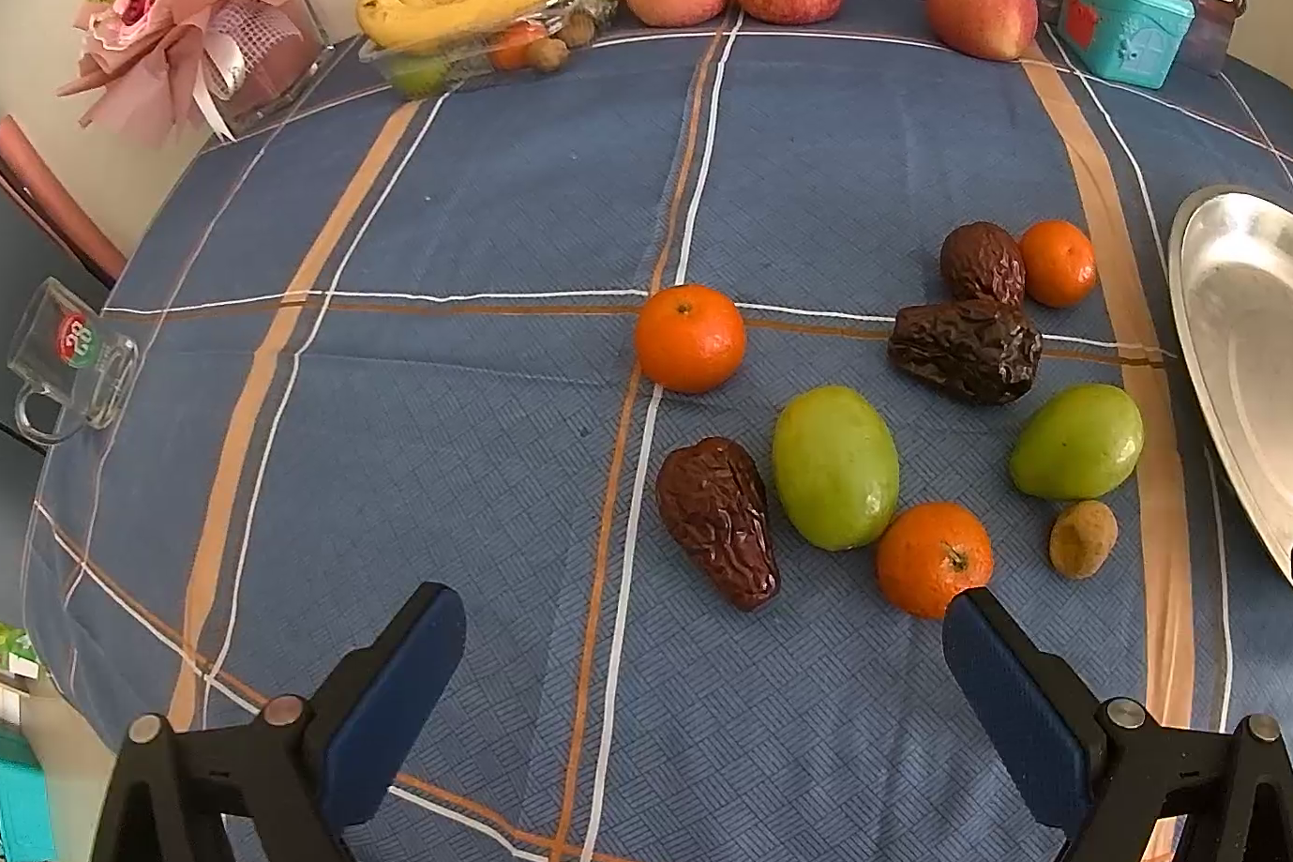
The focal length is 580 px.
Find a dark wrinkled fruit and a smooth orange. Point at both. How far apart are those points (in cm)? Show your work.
Dark wrinkled fruit: pixel (713, 496), depth: about 16.7 cm
Smooth orange: pixel (691, 336), depth: about 19.0 cm
Difference across the image: about 5.0 cm
Depth difference = 19.0 - 16.7 = 2.3 cm
Distance = sqrt(difference across the image^2 + depth difference^2) = sqrt(5.0^2 + 2.3^2) = 5.5 cm
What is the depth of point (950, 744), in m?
0.149
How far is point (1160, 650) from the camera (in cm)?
14.5
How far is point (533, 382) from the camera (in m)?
0.222
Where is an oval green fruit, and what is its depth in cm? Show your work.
Location: (832, 446)
Edge pixels: (824, 387), (847, 547)
Size in pixels = sqrt((847 - 824)^2 + (547 - 387)^2) = 162 px
Actual size: about 4.8 cm
Distance from the camera = focal length * actual size / size in pixels = 580 * 4.8 / 162 = 17.2 cm
